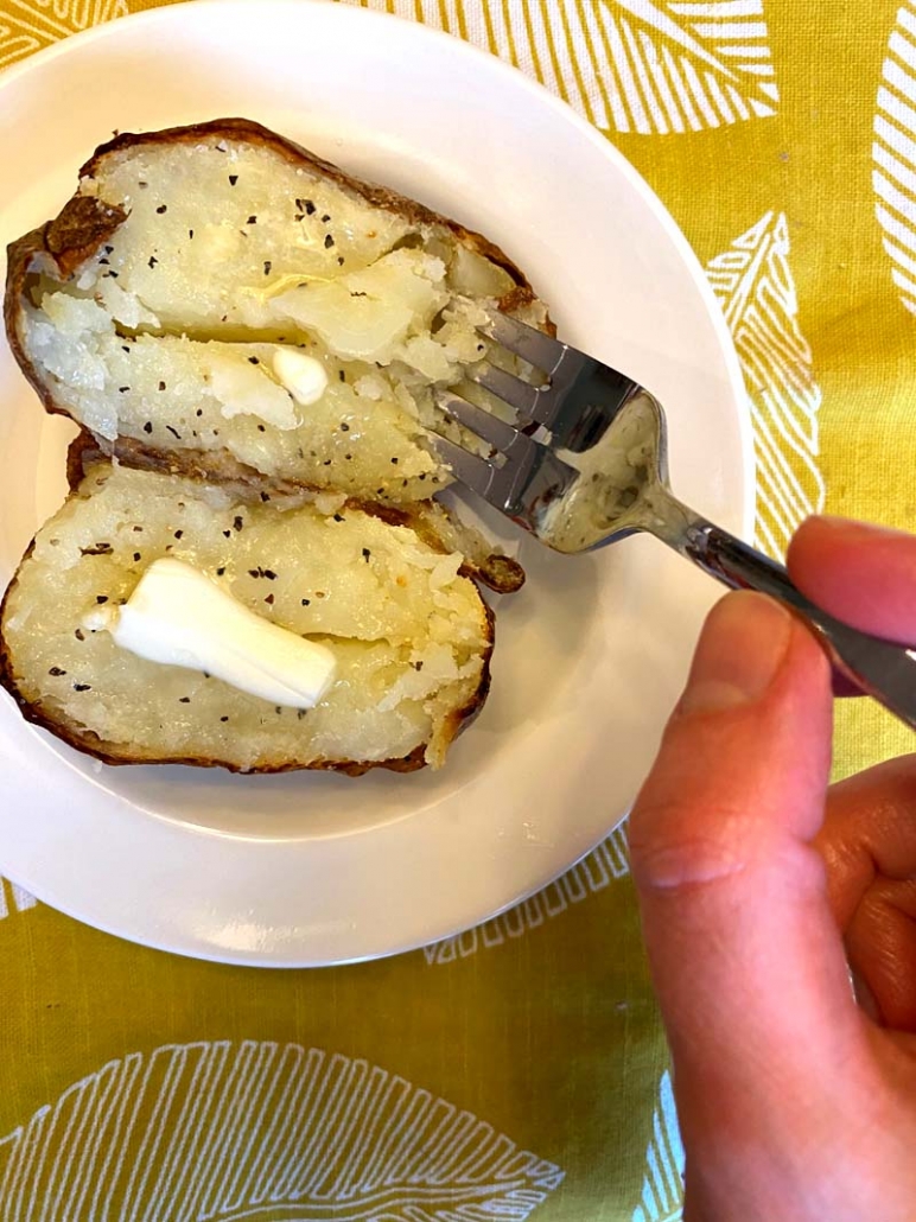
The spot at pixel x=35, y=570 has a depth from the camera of 10.7 inches.
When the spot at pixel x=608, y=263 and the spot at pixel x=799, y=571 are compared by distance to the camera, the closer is the spot at pixel x=799, y=571.
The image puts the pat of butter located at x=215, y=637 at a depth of 10.3 inches.
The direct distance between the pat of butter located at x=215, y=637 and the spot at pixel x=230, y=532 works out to 1.0 inches.
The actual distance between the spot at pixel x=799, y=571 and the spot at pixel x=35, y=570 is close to 5.8 inches.
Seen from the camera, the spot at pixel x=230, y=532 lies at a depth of 10.9 inches.
